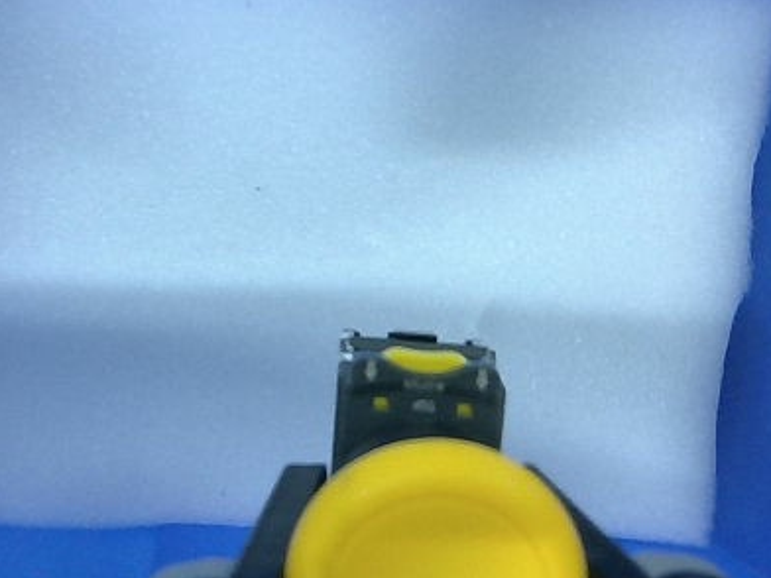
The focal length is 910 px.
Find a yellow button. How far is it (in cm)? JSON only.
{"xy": [437, 549], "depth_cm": 11.9}
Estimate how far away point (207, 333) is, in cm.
26.4
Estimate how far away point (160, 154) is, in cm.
25.7
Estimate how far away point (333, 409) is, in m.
0.269
